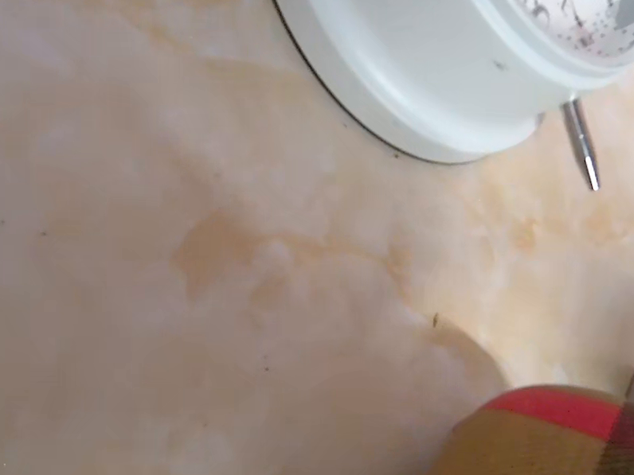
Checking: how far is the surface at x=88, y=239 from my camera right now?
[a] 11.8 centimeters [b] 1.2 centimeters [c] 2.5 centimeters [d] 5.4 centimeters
a
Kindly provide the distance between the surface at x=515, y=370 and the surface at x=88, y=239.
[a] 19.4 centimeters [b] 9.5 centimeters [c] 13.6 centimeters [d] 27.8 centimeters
c
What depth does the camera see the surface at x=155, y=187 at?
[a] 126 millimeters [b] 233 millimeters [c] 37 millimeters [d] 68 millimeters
a
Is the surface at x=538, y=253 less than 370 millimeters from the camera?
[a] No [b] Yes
b
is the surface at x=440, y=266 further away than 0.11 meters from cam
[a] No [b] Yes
b
